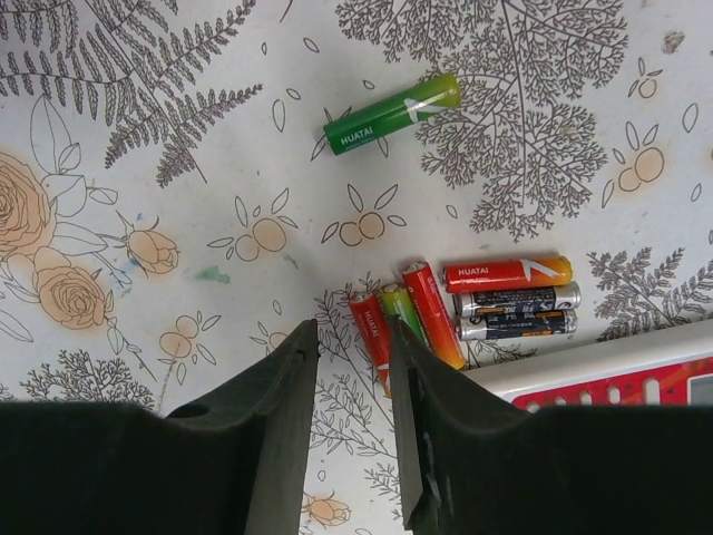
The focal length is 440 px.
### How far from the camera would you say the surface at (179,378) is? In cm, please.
approximately 17.9 centimetres

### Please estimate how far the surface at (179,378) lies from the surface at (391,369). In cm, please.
approximately 9.4 centimetres

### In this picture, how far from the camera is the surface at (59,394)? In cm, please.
approximately 18.3 centimetres

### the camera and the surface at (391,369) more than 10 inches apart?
nope

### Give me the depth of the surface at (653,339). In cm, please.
approximately 15.9 centimetres

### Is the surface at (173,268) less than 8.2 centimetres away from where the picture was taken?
nope

